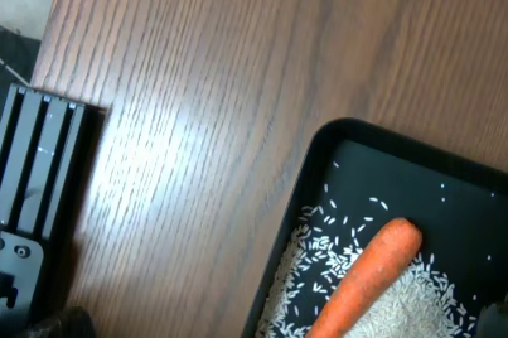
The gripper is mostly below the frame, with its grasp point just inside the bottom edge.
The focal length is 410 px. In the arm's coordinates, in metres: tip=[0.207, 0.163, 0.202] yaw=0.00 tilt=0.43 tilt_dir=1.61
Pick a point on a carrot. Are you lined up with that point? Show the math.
Carrot: pixel (380, 265)
Going straight down, the gripper lands at: (290, 222)
Error right in the image: about 0.061 m
Error up in the image: about -0.028 m
Image right, in the arm's axes = (cos(yaw), sin(yaw)) = (cos(0.00), sin(0.00)) = (1.000, 0.000)
Image up, in the arm's axes = (-sin(yaw), cos(yaw)) = (0.000, 1.000)
Move = error right * image right + error up * image up = 0.061 * (1.000, 0.000) + (-0.028) * (0.000, 1.000) = (0.061, -0.028) m
New position = tip + move = (0.207, 0.163) + (0.061, -0.028) = (0.268, 0.135) m
Distance to move = sqrt(0.061^2 + (-0.028)^2) = 0.067 m
Lined up (within 0.02 m)? 0.067 >= 0.02, so no
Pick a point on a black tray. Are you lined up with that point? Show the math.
Black tray: pixel (503, 226)
Going straight down, the gripper lands at: (290, 222)
Error right in the image: about 0.156 m
Error up in the image: about -0.003 m
Image right, in the arm's axes = (cos(yaw), sin(yaw)) = (cos(0.00), sin(0.00)) = (1.000, 0.000)
Image up, in the arm's axes = (-sin(yaw), cos(yaw)) = (0.000, 1.000)
Move = error right * image right + error up * image up = 0.156 * (1.000, 0.000) + (-0.003) * (0.000, 1.000) = (0.156, -0.003) m
New position = tip + move = (0.207, 0.163) + (0.156, -0.003) = (0.363, 0.160) m
Distance to move = sqrt(0.156^2 + (-0.003)^2) = 0.156 m
Lined up (within 0.02 m)? 0.156 >= 0.02, so no
